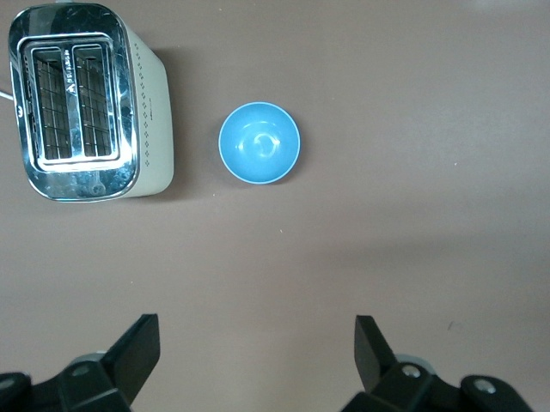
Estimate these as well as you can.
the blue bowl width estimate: 13.7 cm
